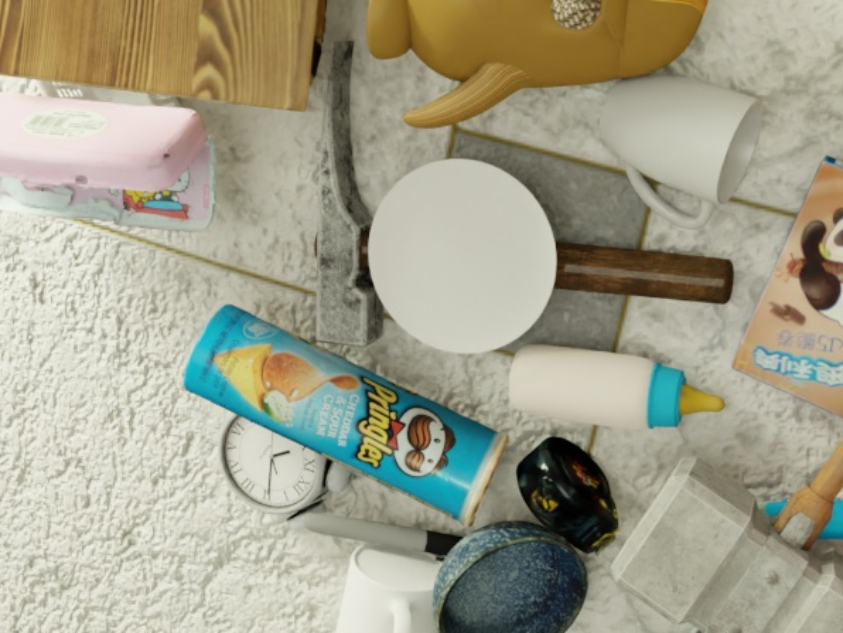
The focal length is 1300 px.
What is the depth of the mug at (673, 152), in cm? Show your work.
Opposite edges: (596, 128), (762, 127)
Actual span parallel to the image plane ≈ 10.9 cm
Span in pixels = sqrt((762 - 596)^2 + (128 - 127)^2) = 166 px
Depth = focal length * actual span / span in pixels = 1300 * 10.9 / 166 = 85.4 cm
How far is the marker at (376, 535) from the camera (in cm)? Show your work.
Opposite edges: (292, 520), (453, 548)
Actual span parallel to the image plane ≈ 12.2 cm
Span in pixels = sqrt((453 - 292)^2 + (548 - 520)^2) = 163 px
Depth = focal length * actual span / span in pixels = 1300 * 12.2 / 163 = 97.3 cm
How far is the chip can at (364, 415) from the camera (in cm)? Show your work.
Opposite edges: (198, 341), (488, 483)
Actual span parallel to the image plane ≈ 23.1 cm
Span in pixels = sqrt((488 - 198)^2 + (483 - 341)^2) = 323 px
Depth = focal length * actual span / span in pixels = 1300 * 23.1 / 323 = 93.0 cm
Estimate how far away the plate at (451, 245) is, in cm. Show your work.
Opposite edges: (462, 159), (462, 354)
Actual span parallel to the image plane ≈ 13.4 cm
Span in pixels = 354 - 159 = 195 px
Depth = focal length * actual span / span in pixels = 1300 * 13.4 / 195 = 89.3 cm
